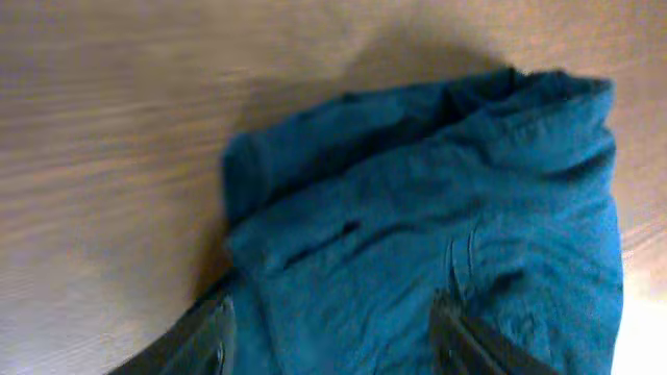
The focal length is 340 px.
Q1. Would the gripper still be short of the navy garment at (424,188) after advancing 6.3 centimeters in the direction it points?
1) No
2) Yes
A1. 2) Yes

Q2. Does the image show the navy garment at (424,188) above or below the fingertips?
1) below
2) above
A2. 2) above

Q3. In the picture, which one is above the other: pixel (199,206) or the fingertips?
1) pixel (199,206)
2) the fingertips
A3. 1) pixel (199,206)

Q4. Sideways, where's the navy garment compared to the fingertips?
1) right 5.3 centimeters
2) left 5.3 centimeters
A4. 1) right 5.3 centimeters

